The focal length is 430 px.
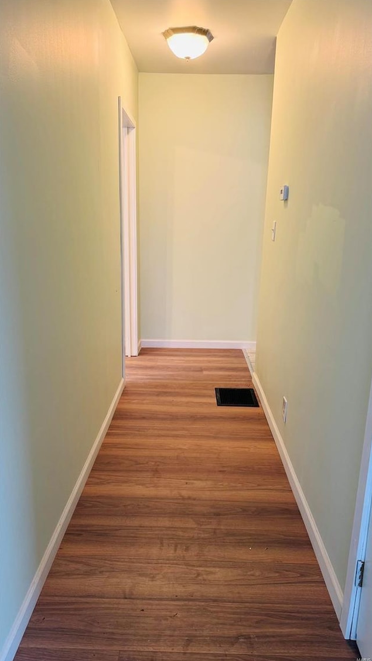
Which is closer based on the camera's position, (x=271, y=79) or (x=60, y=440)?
(x=60, y=440)

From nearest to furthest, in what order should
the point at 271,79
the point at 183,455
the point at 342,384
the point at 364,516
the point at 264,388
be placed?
the point at 364,516
the point at 342,384
the point at 183,455
the point at 264,388
the point at 271,79

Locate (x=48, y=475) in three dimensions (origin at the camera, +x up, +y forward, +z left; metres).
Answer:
(-0.55, 1.62, 0.52)

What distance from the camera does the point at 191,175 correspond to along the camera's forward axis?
4048 mm

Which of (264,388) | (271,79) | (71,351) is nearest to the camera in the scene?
(71,351)

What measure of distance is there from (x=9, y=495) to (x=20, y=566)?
0.95 feet

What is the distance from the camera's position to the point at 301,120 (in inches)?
86.4

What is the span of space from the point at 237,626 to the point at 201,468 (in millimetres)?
930

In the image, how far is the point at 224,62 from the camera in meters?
3.51

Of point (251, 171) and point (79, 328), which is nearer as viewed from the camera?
point (79, 328)

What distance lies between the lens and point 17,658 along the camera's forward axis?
1.33m

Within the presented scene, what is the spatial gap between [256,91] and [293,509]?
352 cm

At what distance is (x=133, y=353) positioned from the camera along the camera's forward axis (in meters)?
4.16

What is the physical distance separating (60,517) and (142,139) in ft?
11.0

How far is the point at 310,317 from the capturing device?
6.41 ft

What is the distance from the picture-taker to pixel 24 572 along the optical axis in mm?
1415

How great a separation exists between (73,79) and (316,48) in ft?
3.62

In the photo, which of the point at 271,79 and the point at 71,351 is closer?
the point at 71,351

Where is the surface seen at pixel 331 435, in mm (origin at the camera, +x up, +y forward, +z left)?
(-397, 1628, -552)

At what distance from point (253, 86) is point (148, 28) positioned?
1.31 meters

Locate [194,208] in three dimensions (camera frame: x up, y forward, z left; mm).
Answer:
(1171, 4114, -78)

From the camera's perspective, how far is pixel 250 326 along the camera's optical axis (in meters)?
4.39

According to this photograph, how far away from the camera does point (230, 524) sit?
1928 millimetres
